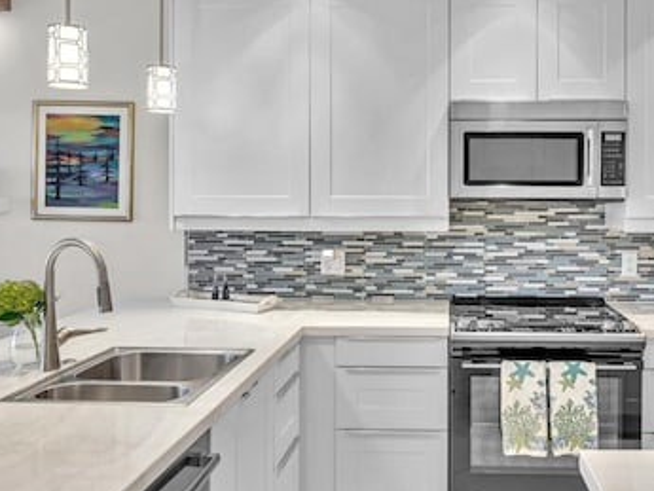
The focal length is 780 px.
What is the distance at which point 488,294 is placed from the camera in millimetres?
3619

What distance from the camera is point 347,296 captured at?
372cm

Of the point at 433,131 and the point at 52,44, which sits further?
the point at 433,131

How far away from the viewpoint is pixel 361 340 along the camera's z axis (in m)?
3.04

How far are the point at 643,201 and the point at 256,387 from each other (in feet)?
5.90

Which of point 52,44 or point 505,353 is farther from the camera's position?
point 505,353

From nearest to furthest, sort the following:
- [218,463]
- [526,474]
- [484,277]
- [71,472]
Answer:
[71,472], [218,463], [526,474], [484,277]

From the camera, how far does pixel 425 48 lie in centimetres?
325

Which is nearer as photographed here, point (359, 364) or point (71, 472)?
point (71, 472)

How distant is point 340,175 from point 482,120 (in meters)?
0.65

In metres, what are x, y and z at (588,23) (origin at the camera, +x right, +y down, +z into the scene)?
(1.10, -0.94, 3.14)

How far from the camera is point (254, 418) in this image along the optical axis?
2.39 meters

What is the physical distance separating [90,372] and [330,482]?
112 centimetres

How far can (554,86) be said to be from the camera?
318 centimetres

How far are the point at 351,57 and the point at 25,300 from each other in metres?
1.70

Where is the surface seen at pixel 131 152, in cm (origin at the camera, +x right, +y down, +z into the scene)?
(-92, -45, 386)

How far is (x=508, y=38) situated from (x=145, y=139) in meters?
1.80

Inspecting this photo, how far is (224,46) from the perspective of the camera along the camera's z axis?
11.1 feet

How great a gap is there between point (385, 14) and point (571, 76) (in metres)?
0.84

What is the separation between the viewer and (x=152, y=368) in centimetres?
259

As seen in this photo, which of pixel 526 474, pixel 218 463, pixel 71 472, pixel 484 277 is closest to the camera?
pixel 71 472

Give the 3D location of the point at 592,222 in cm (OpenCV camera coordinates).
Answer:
(124, -11, 351)

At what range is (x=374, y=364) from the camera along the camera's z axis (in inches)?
120
